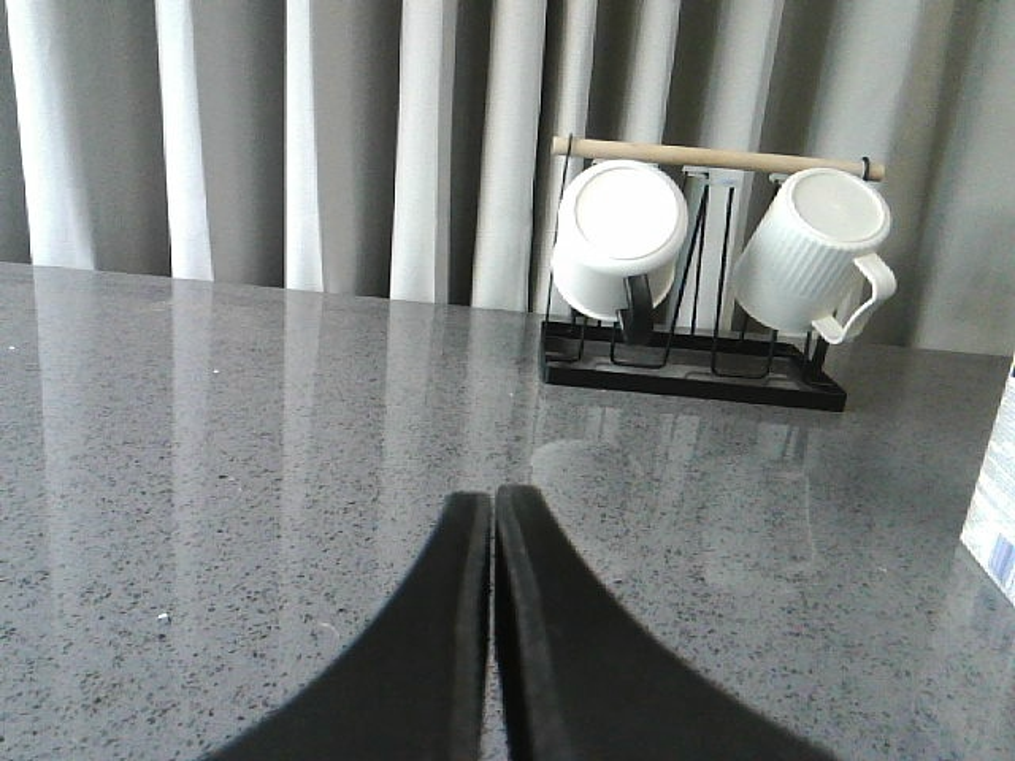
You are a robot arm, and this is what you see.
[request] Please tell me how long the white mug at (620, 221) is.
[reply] ~11.2 centimetres.
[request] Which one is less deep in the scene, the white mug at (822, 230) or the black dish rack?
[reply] The white mug.
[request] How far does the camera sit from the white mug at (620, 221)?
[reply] ~51.0 centimetres.
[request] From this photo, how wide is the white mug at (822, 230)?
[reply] ~9.4 centimetres.
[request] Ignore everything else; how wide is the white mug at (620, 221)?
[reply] ~7.8 centimetres.
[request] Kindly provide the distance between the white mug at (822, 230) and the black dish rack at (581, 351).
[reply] ~19.5 centimetres.
